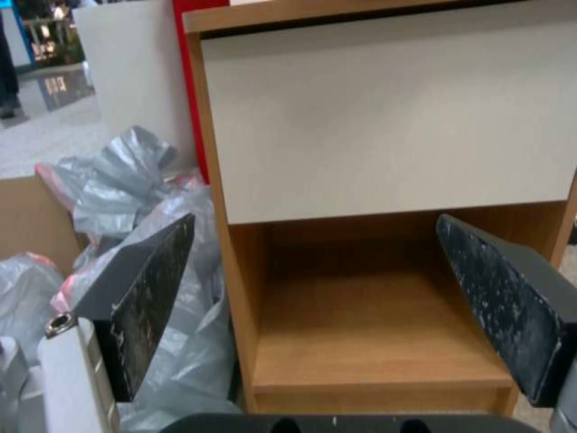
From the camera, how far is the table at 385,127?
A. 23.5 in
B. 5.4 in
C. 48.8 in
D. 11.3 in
D. 11.3 in

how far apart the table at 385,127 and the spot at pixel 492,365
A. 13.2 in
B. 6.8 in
A. 13.2 in

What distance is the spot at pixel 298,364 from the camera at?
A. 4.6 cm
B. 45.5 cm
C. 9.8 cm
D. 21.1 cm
B. 45.5 cm

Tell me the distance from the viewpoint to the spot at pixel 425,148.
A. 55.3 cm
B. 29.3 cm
B. 29.3 cm

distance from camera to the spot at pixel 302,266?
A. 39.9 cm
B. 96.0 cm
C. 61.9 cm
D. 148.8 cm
C. 61.9 cm

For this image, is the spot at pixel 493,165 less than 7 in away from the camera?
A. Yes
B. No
B. No

